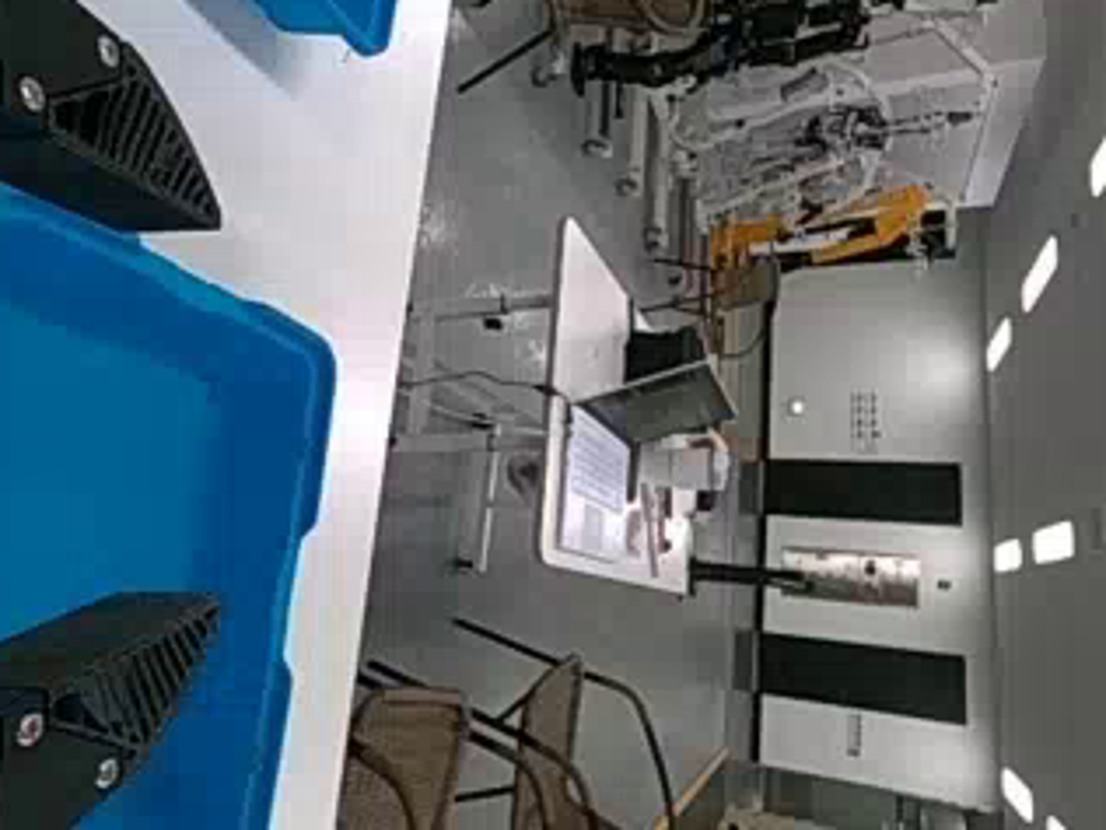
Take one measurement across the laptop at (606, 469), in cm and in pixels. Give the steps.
Actual size ~ 33.8 cm
Opposite edges: (561, 527), (689, 364)
Size in pixels = sqrt((689 - 561)**2 + (527 - 364)**2) = 207 px
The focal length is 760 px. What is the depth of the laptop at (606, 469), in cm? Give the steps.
Depth = focal length * actual size / size in pixels = 760 * 33.8 / 207 = 124.1 cm
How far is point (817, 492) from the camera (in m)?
9.420
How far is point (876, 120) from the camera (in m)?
3.823
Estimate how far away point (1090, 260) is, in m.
5.384
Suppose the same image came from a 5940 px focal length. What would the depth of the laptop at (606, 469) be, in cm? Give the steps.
Depth = focal length * actual size / size in pixels = 5940 * 33.8 / 207 = 969.9 cm
